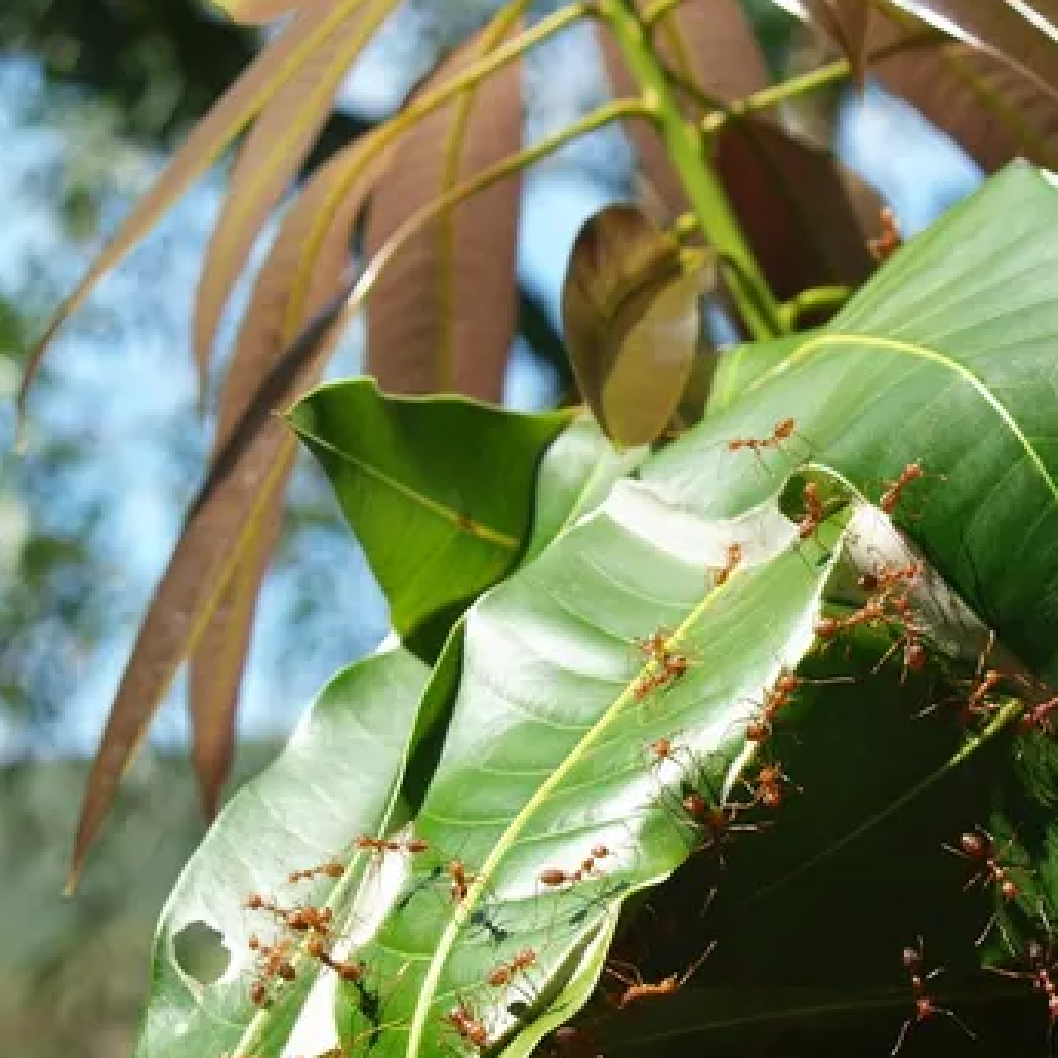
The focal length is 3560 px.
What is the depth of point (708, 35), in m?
0.52
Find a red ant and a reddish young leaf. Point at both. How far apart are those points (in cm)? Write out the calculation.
Red ant: pixel (1047, 994), depth ≈ 35.4 cm
Reddish young leaf: pixel (195, 161), depth ≈ 49.2 cm
Difference in the image plane ≈ 15.1 cm
Depth difference = 49.2 − 35.4 = 13.8 cm
Straight-line distance = √(difference in the image plane² + depth difference²) = √(15.1² + 13.8²) = 20.5 cm
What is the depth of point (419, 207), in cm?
50.6
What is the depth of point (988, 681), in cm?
34.0
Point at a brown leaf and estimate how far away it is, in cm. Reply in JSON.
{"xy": [232, 493], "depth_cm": 47.0}
